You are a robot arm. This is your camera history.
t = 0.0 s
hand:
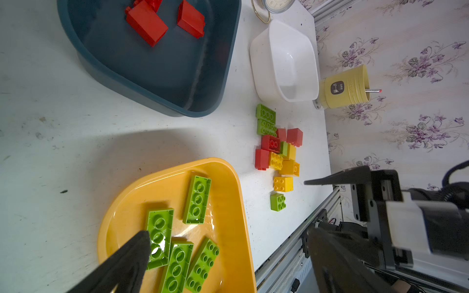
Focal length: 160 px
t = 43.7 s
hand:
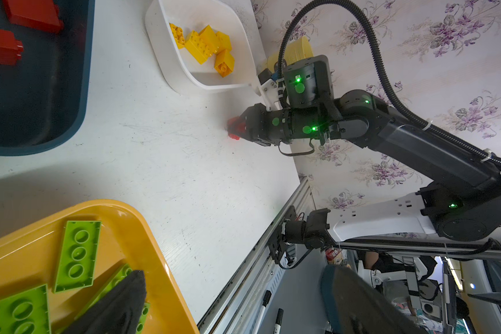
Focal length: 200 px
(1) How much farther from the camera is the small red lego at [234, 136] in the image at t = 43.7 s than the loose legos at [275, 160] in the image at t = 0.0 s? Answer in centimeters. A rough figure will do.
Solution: 7
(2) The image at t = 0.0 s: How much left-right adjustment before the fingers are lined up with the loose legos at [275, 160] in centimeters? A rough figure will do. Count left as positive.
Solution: -11
